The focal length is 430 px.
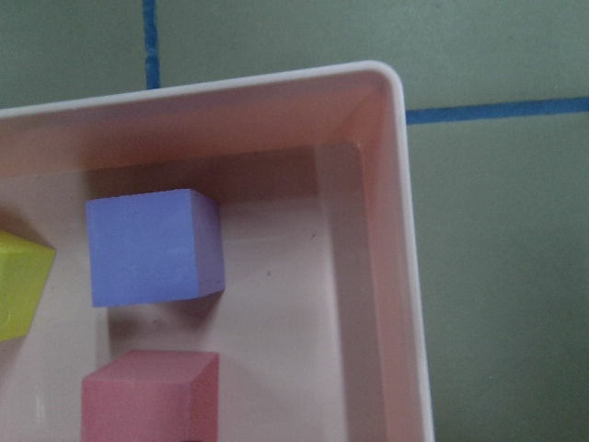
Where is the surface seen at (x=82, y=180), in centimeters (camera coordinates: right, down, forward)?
(-15.3, -2.8, 30.5)

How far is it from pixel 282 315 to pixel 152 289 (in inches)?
3.63

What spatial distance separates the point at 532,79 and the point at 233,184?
215 millimetres

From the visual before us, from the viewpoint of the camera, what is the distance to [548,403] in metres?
0.276

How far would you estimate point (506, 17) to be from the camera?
0.289m

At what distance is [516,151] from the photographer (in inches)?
11.20

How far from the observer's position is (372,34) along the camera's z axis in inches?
11.64

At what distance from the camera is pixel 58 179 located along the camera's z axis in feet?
1.005

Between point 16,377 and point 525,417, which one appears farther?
point 16,377

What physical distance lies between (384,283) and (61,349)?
0.751ft

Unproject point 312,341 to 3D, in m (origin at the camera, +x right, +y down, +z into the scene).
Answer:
(0.011, 0.082, 0.286)

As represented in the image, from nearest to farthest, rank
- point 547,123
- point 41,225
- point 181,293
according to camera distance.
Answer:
1. point 181,293
2. point 547,123
3. point 41,225

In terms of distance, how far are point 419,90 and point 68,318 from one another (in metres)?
0.291

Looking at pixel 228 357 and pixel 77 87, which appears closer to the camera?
pixel 228 357

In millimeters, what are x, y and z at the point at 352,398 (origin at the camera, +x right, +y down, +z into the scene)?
(37, 118, 282)

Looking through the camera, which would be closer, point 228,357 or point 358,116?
point 358,116

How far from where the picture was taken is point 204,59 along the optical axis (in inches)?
11.98

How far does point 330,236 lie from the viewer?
0.288 m

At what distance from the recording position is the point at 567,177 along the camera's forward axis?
28.1 centimetres

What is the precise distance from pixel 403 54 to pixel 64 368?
322mm

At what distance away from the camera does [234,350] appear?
0.951 ft

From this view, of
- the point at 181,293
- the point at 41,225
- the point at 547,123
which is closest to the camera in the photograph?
the point at 181,293

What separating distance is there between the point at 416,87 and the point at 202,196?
16.2 centimetres
